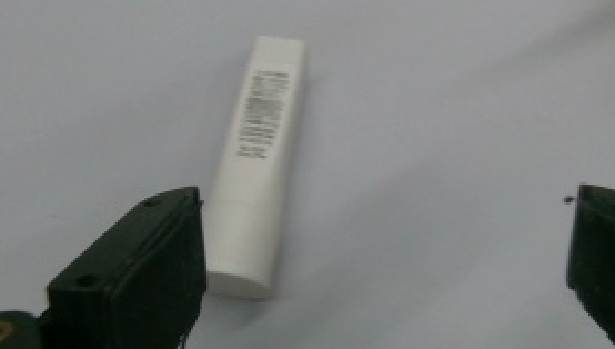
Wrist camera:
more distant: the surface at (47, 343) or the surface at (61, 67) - the surface at (61, 67)
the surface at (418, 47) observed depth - 19.7 cm
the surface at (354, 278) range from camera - 15.2 cm
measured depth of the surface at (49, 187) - 16.8 cm
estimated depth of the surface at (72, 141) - 17.7 cm
